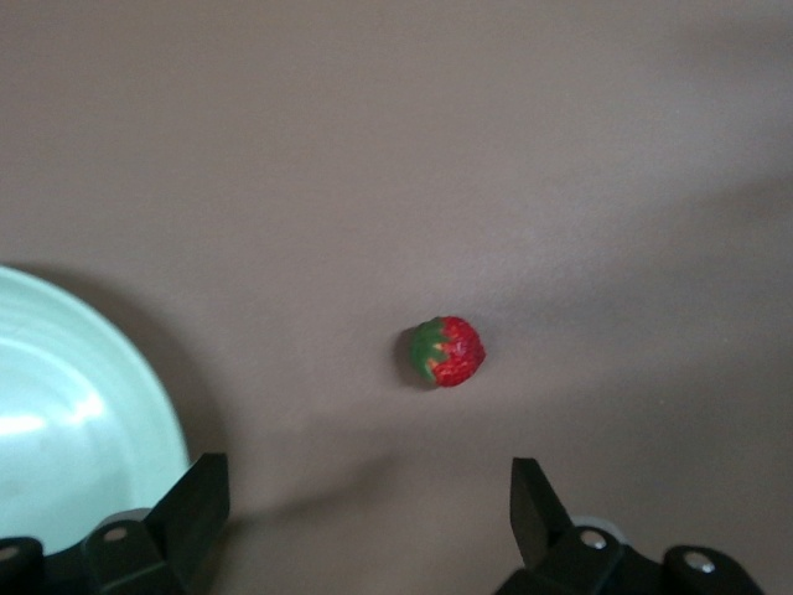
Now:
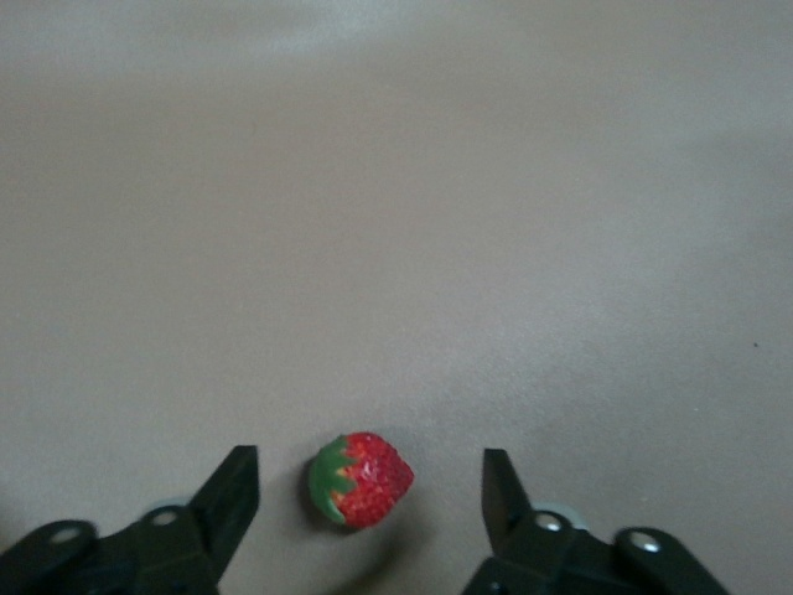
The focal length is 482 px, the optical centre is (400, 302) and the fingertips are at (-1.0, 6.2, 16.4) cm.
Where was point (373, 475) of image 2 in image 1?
[462, 353]
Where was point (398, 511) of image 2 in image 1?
[473, 379]
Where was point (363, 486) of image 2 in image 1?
[453, 359]
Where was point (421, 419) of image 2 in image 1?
[497, 311]
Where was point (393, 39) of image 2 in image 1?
out of view
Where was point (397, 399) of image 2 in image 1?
[479, 293]
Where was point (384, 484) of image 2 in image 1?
[469, 360]
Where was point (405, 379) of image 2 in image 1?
[489, 277]
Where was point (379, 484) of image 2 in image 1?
[466, 359]
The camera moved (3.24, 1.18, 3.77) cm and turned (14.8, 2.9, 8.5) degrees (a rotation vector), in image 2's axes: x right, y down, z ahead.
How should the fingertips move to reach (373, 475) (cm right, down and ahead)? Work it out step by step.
Same point in image 1: (462, 353)
Lens distortion: small
Without the rotation = (462, 353) rotated by (-14.8, -2.9, -8.5) degrees = (457, 476)
Disparity in x = 457 - 373 = 84 px
Pixels from centre = 457 - 400 = 57 px
Depth = (focal length * move right - pixels from centre * move ahead) / disparity = (482 * 3.24 - 57 * 3.77) / 84 = (1561.68 - 214.89) / 84 = 1346.79 / 84 = 16.0 cm
Right of the camera = (x - centre x) * depth / focal length = (373 - 400) * 16.0 / 482 = -0.9 cm
Down from the camera = (y - centre y) * depth / focal length = (475 - 302) * 16.0 / 482 = 5.7 cm
Offset = (right, down, depth) - fingertips = (-0.9, 5.7, 16.0) - (-1.0, 6.2, 16.4) = (0.1, -0.5, -0.4) cm
Is that point where the fingertips would close? yes
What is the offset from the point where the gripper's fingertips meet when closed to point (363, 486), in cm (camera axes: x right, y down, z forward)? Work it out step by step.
Same point in image 1: (453, 359)
Lens distortion: small
Without the rotation = (453, 359) rotated by (-14.8, -2.9, -8.5) degrees = (449, 484)
Disparity in x = 449 - 363 = 86 px
Pixels from centre = 449 - 400 = 49 px
Depth = (focal length * move right - pixels from centre * move ahead) / disparity = (482 * 3.24 - 49 * 3.77) / 86 = (1561.68 - 184.73) / 86 = 1376.95 / 86 = 16.0 cm
Right of the camera = (x - centre x) * depth / focal length = (363 - 400) * 16.0 / 482 = -1.2 cm
Down from the camera = (y - centre y) * depth / focal length = (486 - 302) * 16.0 / 482 = 6.1 cm
Offset = (right, down, depth) - fingertips = (-1.2, 6.1, 16.0) - (-1.0, 6.2, 16.4) = (-0.2, -0.1, -0.4) cm
Is that point where the fingertips would close? yes
